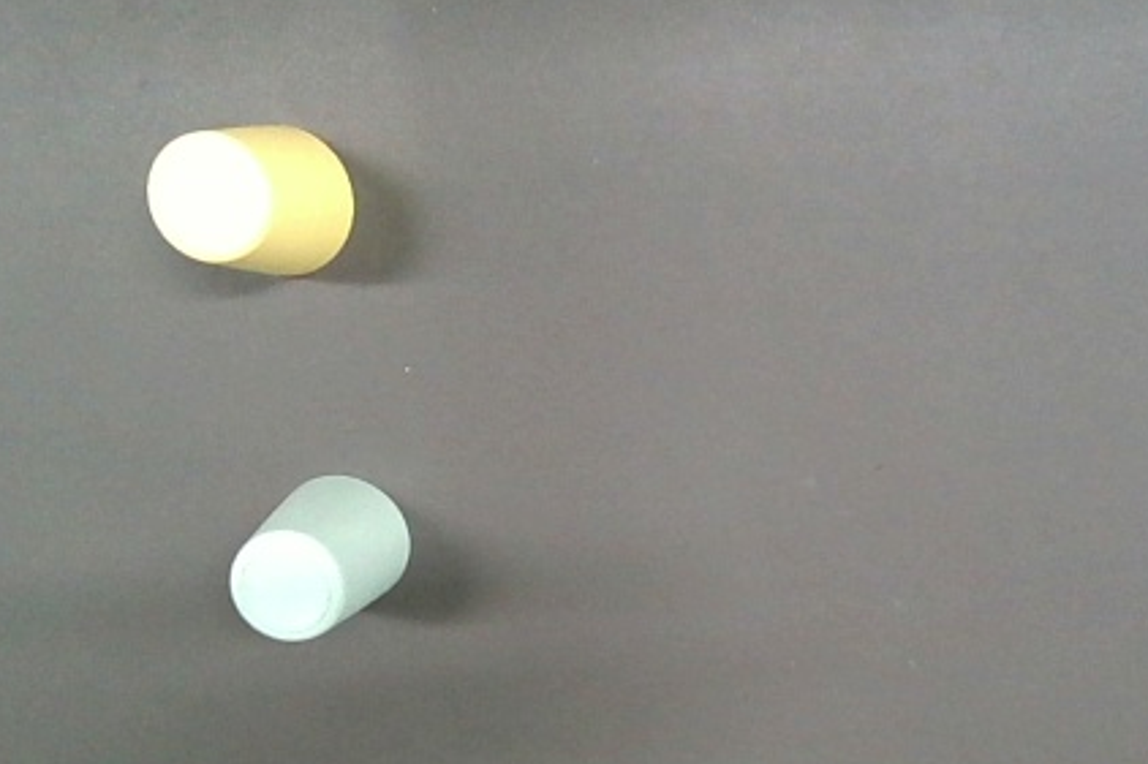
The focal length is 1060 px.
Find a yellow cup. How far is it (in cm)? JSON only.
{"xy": [243, 197], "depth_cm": 46.4}
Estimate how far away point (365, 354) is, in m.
0.563
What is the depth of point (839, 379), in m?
0.563
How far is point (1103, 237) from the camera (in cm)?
54.4
